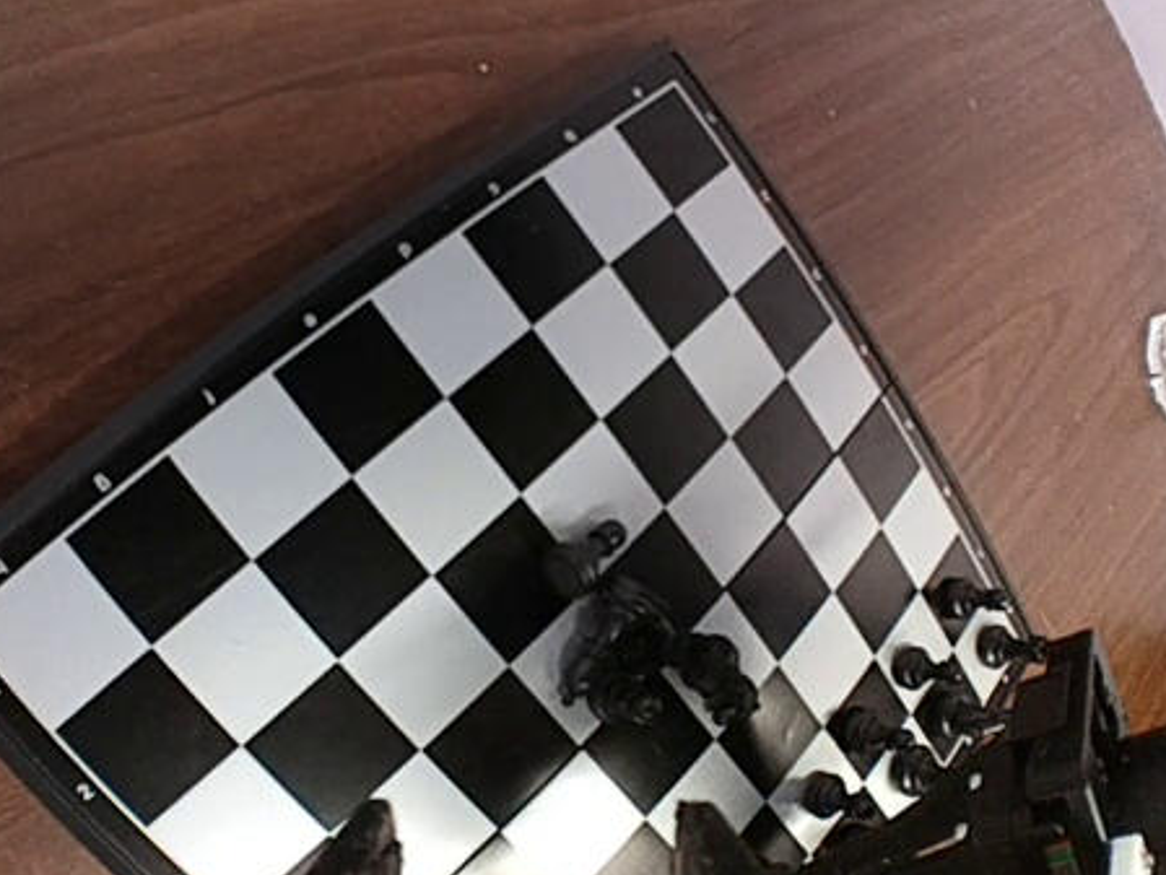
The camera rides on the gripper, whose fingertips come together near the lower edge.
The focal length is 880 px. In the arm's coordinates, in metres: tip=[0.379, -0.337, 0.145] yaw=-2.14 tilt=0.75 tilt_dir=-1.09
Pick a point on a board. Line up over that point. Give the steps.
Board: pixel (266, 611)
Where the gripper would land: (335, 699)
Offset right in the picture ~ -0.017 m
Offset up in the picture ~ 0.021 m
Picture right, in the arm's axes = (cos(yaw), sin(yaw)) = (cos(-2.14), sin(-2.14)) = (-0.539, -0.842)
Picture up, in the arm's axes = (-sin(yaw), cos(yaw)) = (0.842, -0.539)
Move = offset right * picture right + offset up * picture up = -0.017 * (-0.539, -0.842) + 0.021 * (0.842, -0.539) = (0.027, 0.003) m
Target = tip + move = (0.379, -0.337) + (0.027, 0.003) = (0.406, -0.334) m
Distance to move = sqrt(0.027**2 + 0.003**2) = 0.027 m
Lined up to begin with (within 0.02 m)? 0.027 >= 0.02, so no
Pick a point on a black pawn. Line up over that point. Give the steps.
Black pawn: pixel (954, 598)
Where the gripper would land: (335, 699)
Offset right in the picture ~ 0.221 m
Offset up in the picture ~ 0.018 m
Picture right, in the arm's axes = (cos(yaw), sin(yaw)) = (cos(-2.14), sin(-2.14)) = (-0.539, -0.842)
Picture up, in the arm's axes = (-sin(yaw), cos(yaw)) = (0.842, -0.539)
Move = offset right * picture right + offset up * picture up = 0.221 * (-0.539, -0.842) + 0.018 * (0.842, -0.539) = (-0.104, -0.196) m
Target = tip + move = (0.379, -0.337) + (-0.104, -0.196) = (0.275, -0.533) m
Distance to move = sqrt((-0.104)**2 + (-0.196)**2) = 0.222 m
Lined up to begin with (within 0.02 m)? 0.222 >= 0.02, so no
